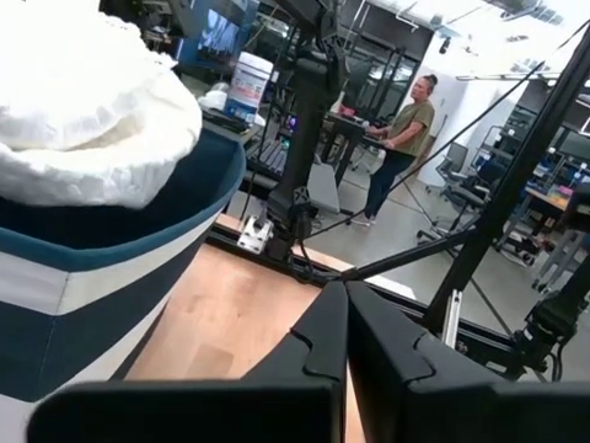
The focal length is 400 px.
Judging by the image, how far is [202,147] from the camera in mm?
528

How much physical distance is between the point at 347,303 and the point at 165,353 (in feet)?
1.552

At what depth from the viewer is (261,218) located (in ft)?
3.047

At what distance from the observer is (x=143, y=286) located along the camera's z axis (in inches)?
10.32

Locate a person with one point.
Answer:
[407, 140]

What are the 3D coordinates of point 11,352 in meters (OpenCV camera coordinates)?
(-0.144, 0.067, 0.203)

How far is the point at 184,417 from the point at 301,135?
70.4 cm

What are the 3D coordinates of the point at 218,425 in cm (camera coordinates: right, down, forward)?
(-0.7, 1.9, 3.6)

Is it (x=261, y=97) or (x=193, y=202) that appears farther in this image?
(x=261, y=97)

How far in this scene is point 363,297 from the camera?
9.3 cm

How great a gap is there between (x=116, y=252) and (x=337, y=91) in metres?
0.548

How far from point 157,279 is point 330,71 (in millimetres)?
479

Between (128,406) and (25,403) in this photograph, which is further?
(25,403)

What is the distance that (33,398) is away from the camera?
21.9 cm

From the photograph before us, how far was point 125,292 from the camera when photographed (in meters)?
0.241

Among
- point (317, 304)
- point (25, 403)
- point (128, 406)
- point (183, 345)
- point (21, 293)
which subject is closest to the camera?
point (128, 406)

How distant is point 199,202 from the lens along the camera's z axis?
1.774ft

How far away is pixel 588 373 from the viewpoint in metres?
3.100
